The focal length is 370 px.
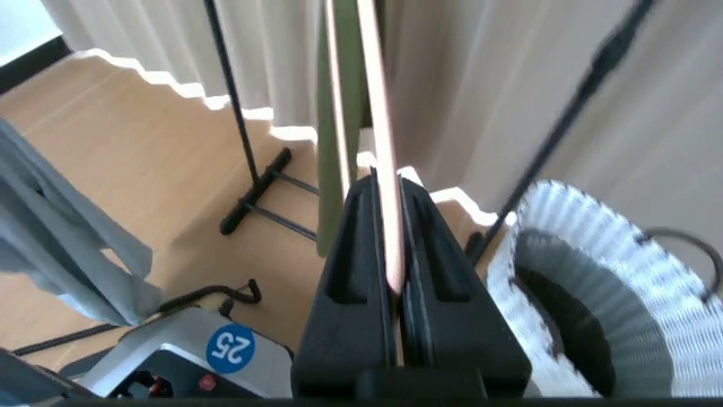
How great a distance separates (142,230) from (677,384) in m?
1.39

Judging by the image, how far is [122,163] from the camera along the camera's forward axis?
1.25 metres

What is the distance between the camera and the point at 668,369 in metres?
0.71

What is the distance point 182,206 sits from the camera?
1201 millimetres

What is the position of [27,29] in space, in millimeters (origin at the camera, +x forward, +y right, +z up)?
(1506, -1359, 720)

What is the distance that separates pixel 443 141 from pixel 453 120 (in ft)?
0.31

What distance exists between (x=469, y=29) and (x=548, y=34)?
157 mm

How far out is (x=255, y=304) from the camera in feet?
3.46

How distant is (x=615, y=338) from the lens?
33.47 inches

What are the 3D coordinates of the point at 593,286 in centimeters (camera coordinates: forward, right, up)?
(88.2, 57.5, -20.0)

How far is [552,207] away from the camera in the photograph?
0.83 meters

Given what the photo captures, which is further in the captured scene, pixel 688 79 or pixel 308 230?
pixel 308 230

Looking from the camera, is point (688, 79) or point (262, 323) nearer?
point (688, 79)

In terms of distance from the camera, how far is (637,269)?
0.76 metres

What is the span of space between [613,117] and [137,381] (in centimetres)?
113.8

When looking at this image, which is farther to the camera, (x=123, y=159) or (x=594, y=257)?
(x=123, y=159)

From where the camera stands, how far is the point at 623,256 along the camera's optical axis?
777 millimetres

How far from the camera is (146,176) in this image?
1235 millimetres

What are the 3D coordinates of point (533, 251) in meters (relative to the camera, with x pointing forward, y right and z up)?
(0.966, 0.468, -0.125)

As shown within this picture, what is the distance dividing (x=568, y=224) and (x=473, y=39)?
18.72 inches

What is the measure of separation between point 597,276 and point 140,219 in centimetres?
130.7
